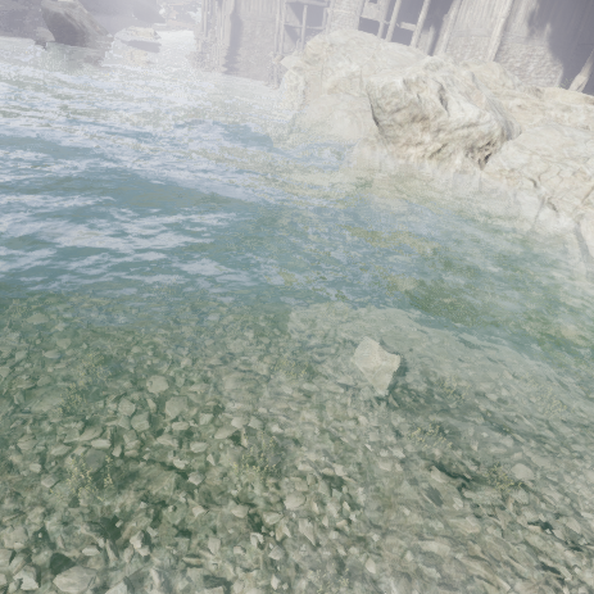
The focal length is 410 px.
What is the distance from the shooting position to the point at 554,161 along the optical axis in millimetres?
9912

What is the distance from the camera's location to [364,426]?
446 centimetres

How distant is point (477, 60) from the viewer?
1564cm

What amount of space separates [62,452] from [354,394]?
3.10 metres

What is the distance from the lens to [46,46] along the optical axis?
73.0ft

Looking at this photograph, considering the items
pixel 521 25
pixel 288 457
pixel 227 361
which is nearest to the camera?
pixel 288 457

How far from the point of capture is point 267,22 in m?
46.2

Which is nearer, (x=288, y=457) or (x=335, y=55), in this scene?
(x=288, y=457)

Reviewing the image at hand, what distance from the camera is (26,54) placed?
23.5 meters

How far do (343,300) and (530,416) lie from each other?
10.1ft

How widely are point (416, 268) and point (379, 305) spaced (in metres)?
3.18

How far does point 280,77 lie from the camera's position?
29522mm

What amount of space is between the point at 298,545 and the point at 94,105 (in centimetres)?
1867

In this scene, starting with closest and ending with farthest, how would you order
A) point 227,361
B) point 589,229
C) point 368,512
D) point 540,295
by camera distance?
1. point 368,512
2. point 227,361
3. point 589,229
4. point 540,295

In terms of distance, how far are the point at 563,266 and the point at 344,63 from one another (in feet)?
55.4

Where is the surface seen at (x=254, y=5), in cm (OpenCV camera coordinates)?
(-453, -3135, 4503)

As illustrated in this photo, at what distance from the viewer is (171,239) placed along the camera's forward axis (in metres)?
7.96

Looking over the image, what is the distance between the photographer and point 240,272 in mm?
7095

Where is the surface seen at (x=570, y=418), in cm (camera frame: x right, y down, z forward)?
(336, 150, 495)

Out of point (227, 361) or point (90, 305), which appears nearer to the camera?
point (227, 361)

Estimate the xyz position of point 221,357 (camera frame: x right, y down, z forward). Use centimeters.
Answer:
(-93, 75, 509)

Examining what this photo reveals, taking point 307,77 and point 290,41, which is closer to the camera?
point 307,77

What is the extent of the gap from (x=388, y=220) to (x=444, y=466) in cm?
721
